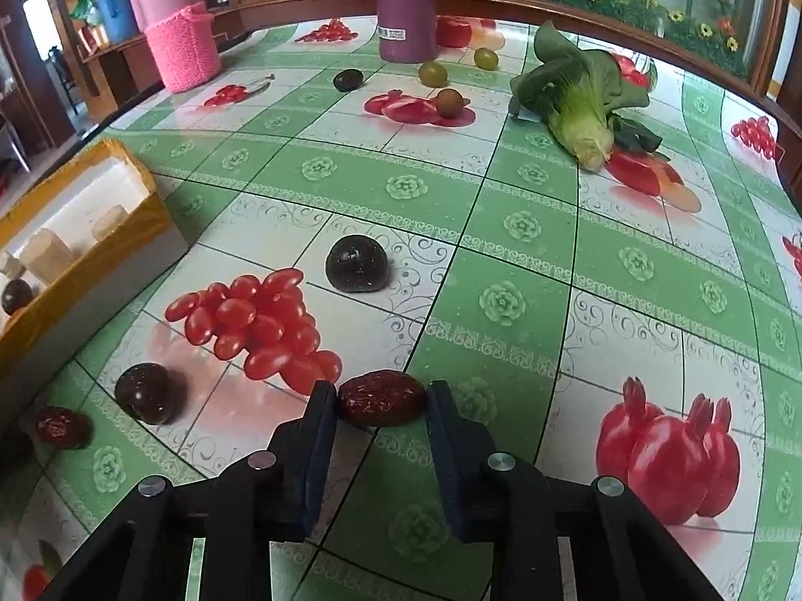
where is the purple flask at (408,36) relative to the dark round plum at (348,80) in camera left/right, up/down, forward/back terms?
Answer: Right: 5.6 centimeters / up: 7.3 centimeters / forward: 2.3 centimeters
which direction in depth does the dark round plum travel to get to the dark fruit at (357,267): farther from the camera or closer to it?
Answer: Closer
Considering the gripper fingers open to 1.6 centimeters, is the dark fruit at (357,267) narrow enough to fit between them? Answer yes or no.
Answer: No
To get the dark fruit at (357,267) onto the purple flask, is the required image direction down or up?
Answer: Up
